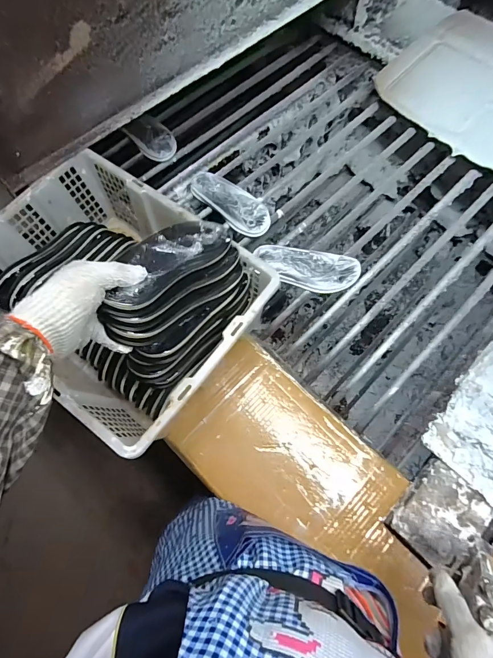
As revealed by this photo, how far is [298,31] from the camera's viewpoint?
45.41 inches

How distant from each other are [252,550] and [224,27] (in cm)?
94.6

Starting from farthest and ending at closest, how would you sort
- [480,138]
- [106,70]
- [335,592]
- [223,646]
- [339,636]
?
[480,138] → [106,70] → [335,592] → [339,636] → [223,646]

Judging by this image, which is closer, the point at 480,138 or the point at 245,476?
the point at 245,476

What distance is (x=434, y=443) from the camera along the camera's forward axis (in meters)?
0.588

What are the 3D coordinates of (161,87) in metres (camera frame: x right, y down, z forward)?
(-0.175, -0.496, 0.728)

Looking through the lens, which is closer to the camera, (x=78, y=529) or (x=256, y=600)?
(x=256, y=600)

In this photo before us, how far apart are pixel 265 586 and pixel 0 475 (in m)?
0.266

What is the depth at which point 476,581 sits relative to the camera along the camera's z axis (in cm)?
39.0

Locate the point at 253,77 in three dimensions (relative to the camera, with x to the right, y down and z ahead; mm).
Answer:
(21, -806, 1135)

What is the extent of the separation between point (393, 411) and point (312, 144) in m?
0.961

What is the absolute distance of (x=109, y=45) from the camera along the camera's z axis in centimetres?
61.6

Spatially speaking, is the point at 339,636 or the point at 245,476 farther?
the point at 245,476

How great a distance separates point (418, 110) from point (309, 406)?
85.1 centimetres

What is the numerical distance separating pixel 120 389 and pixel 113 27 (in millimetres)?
612

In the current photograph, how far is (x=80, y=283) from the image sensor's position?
0.348 metres

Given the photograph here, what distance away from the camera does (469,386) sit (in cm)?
59.6

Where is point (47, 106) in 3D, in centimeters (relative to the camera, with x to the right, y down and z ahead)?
(-34.1, -38.1, 60.7)

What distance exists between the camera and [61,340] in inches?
13.69

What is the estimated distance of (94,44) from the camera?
1.968 ft

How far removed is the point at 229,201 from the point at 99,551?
1.289 m

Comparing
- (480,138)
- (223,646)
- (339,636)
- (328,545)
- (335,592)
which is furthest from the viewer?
(480,138)

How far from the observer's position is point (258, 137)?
1.035m
